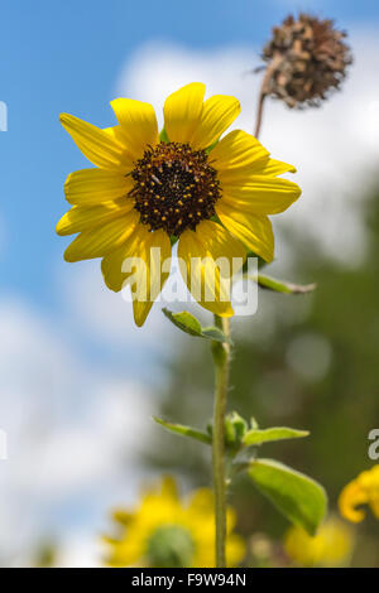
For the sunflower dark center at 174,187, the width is 3 centimetres.
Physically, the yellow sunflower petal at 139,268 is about 3 centimetres in length.
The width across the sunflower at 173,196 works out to 8 centimetres.
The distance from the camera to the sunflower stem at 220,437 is 39 centimetres.
